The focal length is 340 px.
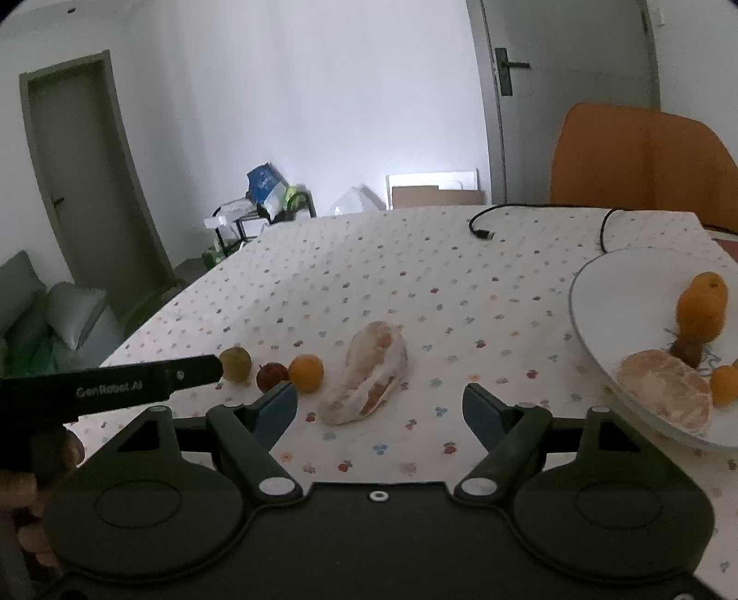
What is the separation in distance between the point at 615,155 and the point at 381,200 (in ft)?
4.433

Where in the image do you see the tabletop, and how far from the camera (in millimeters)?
(415, 258), 358 millimeters

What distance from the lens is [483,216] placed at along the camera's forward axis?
0.427 m

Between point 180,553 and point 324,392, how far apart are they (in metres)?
0.185

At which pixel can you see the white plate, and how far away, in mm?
[595,295], 204 mm

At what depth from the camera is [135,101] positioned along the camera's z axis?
1.740 m

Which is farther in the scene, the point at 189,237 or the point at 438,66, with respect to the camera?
the point at 189,237

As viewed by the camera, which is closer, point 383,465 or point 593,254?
point 383,465

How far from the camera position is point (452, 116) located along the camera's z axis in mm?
1399

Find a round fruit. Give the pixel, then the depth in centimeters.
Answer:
[236,364], 23.2 centimeters

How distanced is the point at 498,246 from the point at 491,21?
4.646 feet

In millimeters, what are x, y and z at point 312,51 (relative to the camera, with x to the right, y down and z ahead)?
(-347, -1300, 1379)

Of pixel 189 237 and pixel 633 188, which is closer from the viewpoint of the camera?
pixel 633 188

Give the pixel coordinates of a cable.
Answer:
[482,233]

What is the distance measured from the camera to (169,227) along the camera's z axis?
7.535 feet

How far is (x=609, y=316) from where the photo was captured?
7.85 inches

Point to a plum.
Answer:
[271,376]

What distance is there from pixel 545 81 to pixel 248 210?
171.1cm

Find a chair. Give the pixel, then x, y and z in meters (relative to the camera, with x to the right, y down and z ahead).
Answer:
(641, 156), at (0.502, -0.288, 0.474)

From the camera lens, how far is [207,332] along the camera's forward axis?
310 mm

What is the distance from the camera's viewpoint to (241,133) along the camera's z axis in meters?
1.754

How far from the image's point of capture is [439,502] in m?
0.053

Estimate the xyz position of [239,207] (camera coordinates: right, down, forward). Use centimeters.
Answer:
(-82.7, -57.4, 183.3)
